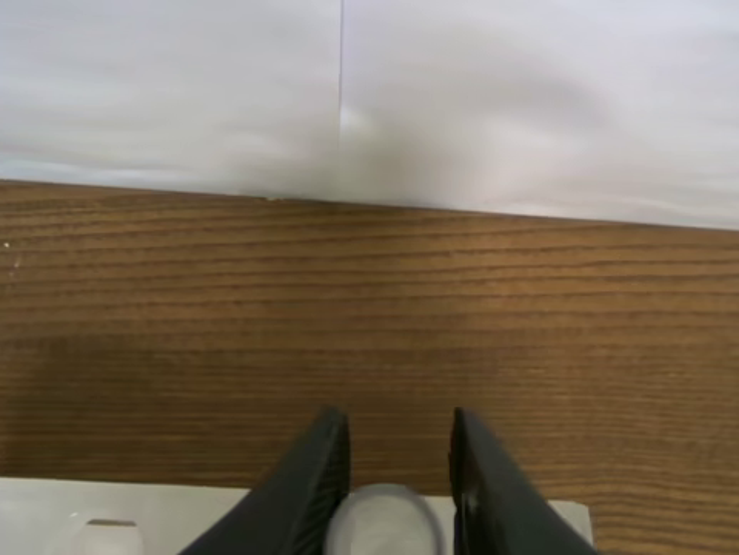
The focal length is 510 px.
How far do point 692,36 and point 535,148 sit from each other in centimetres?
7.1

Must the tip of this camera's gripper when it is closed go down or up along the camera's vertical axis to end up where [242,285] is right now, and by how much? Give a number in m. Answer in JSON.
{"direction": "up", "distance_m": 0.027}

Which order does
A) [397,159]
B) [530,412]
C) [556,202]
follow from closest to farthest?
[530,412] → [397,159] → [556,202]

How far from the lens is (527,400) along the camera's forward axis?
0.22 metres

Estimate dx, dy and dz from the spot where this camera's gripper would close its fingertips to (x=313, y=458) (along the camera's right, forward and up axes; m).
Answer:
(-0.015, -0.014, 0.001)

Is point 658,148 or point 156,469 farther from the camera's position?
point 658,148

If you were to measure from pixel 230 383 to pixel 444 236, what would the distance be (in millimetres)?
124

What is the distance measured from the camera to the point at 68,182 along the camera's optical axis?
0.844 ft

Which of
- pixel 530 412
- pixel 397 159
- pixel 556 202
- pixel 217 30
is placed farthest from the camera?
pixel 556 202

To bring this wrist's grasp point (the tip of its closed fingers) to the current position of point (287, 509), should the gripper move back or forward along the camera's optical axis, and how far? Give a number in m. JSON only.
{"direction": "back", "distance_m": 0.026}

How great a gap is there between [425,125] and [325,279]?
0.08 meters

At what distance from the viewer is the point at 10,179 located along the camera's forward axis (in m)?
0.26

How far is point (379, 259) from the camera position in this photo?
0.811 ft

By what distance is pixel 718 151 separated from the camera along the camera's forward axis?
0.740ft

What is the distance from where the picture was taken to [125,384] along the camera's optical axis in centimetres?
21.0

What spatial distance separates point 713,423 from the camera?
218 mm

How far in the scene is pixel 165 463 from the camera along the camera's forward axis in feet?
0.64

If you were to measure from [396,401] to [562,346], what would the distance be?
8.4 cm

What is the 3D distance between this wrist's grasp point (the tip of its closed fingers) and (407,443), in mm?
113

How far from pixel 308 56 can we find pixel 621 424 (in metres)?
0.20

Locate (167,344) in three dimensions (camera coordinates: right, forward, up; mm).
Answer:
(-86, 219, -29)

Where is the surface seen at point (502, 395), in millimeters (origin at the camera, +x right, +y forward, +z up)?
(59, 219, -52)

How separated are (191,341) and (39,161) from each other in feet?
0.39

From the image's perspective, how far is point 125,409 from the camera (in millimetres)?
205

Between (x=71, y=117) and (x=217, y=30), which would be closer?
(x=217, y=30)

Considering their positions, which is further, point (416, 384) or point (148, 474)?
point (416, 384)

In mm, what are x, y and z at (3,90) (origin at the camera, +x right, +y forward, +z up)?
(-147, 211, 75)
